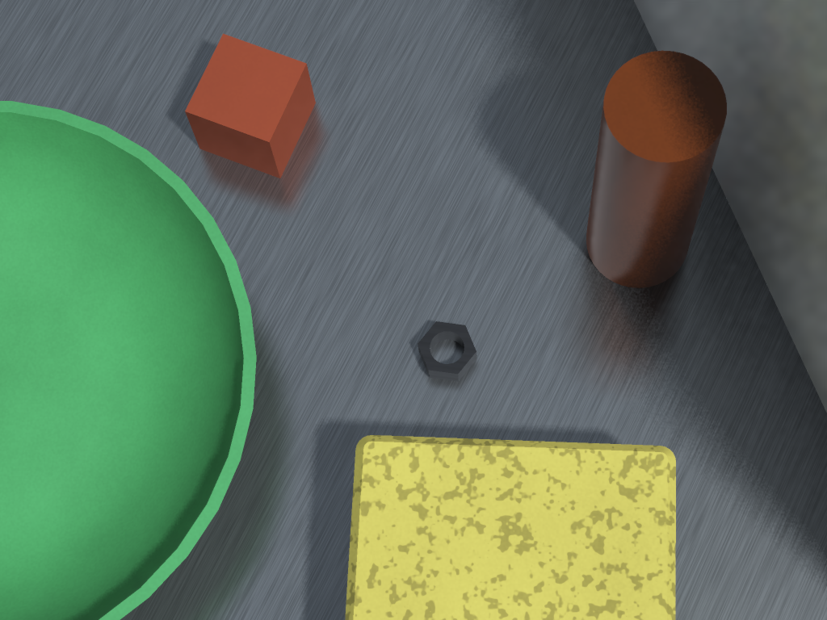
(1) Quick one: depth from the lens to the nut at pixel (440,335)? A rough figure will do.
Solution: 0.44 m
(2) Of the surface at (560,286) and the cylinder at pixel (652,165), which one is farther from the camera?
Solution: the surface at (560,286)
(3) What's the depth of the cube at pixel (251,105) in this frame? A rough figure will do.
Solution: 0.44 m
